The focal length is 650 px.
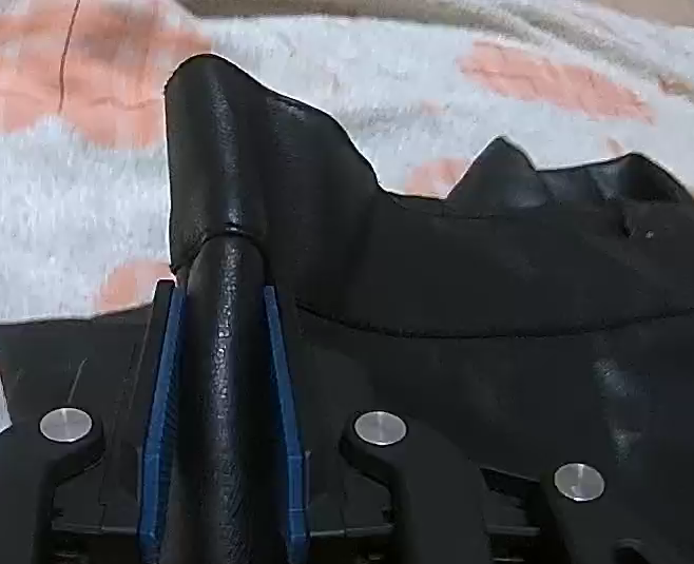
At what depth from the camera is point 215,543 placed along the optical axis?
3.68 inches

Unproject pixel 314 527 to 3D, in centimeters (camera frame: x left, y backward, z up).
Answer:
(0.3, -7.2, -2.9)

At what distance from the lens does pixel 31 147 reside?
23.0cm

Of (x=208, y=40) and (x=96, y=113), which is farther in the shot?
(x=208, y=40)

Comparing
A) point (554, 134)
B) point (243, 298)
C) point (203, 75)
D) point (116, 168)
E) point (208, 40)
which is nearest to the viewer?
point (243, 298)

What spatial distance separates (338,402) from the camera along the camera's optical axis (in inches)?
3.74

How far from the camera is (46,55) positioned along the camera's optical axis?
25.2 cm

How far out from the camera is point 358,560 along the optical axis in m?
0.074

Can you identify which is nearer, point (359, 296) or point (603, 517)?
point (603, 517)

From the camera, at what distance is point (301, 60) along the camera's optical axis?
33.0cm

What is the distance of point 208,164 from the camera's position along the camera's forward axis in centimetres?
14.3

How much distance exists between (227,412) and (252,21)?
28.9 centimetres

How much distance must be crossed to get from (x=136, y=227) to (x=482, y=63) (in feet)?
0.901

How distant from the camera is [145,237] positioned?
22.7 cm

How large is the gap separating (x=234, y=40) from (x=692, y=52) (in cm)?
57.0

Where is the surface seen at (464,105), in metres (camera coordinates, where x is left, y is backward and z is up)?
(-0.070, -0.362, 0.099)

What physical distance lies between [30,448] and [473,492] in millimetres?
54

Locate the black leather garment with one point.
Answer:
(590, 383)
